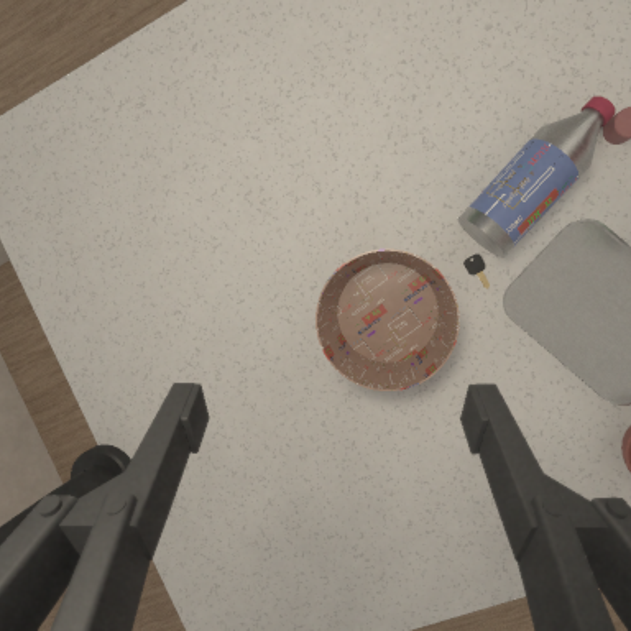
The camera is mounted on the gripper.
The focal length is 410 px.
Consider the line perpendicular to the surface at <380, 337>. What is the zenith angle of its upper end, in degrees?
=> 0°.
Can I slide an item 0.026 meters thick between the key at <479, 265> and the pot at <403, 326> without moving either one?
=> Yes.
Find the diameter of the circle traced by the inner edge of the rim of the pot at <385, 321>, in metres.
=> 0.144 meters.
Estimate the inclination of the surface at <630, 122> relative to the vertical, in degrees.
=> 90°.
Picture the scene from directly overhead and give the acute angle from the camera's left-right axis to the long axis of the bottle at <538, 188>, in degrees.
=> 49°.
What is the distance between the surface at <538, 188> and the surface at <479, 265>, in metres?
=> 0.108 meters.
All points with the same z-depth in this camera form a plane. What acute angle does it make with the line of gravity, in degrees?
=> 78°.
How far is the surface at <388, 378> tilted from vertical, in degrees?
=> 6°.
